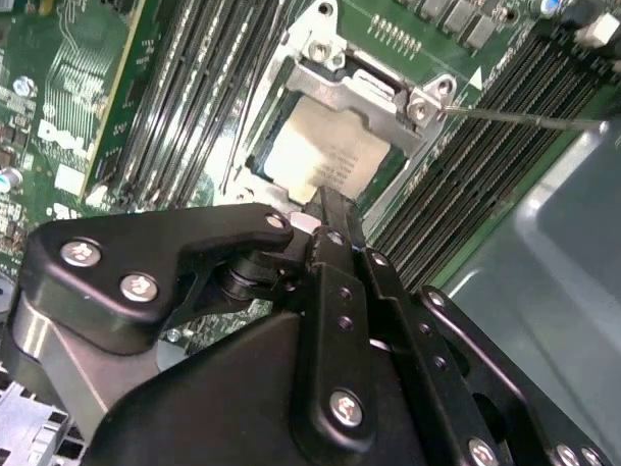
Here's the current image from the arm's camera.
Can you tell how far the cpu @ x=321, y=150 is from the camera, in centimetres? 16.9 cm
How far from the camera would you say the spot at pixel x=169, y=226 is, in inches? 3.5 in
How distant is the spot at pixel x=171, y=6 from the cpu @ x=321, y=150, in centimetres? 7.7 cm
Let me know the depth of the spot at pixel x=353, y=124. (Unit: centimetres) 16.5 cm
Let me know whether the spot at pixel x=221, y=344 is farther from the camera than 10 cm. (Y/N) N
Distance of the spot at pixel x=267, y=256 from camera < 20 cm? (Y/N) Y
